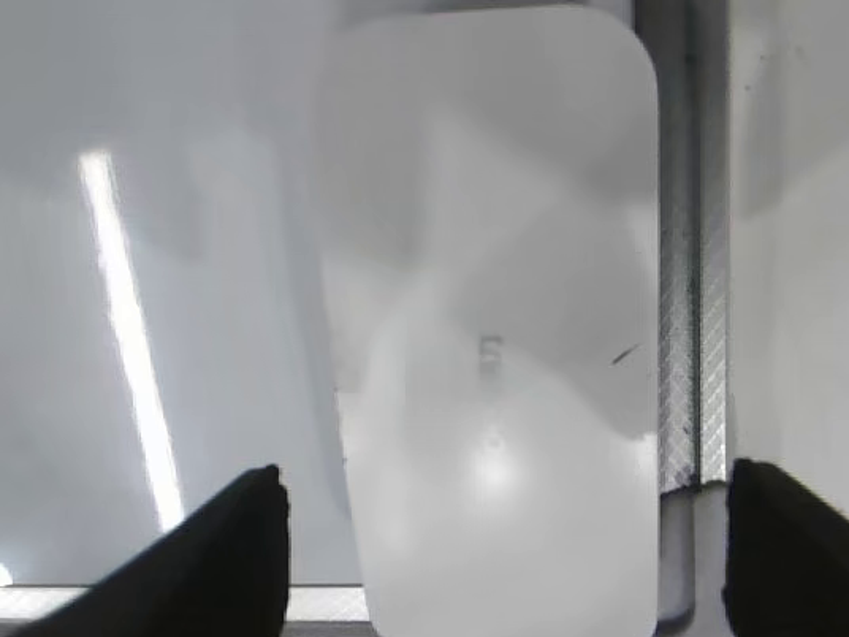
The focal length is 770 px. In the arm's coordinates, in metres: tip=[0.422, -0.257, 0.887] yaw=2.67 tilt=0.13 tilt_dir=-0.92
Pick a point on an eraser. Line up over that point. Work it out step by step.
Eraser: pixel (494, 333)
Going straight down, the gripper lands at: (519, 425)
Gap right in the image ≈ -0.005 m
Gap up in the image ≈ 0.019 m
Image right, in the arm's axes = (cos(yaw), sin(yaw)) = (cos(2.67), sin(2.67)) = (-0.891, 0.454)
Image up, in the arm's axes = (-sin(yaw), cos(yaw)) = (-0.454, -0.891)
Move = gap right × image right + gap up × image up = -0.005 × (-0.891, 0.454) + 0.019 × (-0.454, -0.891) = (-0.004, -0.019) m
Goal = tip + move = (0.422, -0.257) + (-0.004, -0.019) = (0.418, -0.276) m
Length of the move = √((-0.004)² + (-0.019)²) = 0.019 m
Lined up already (within 0.02 m)? 0.019 < 0.02, so yes
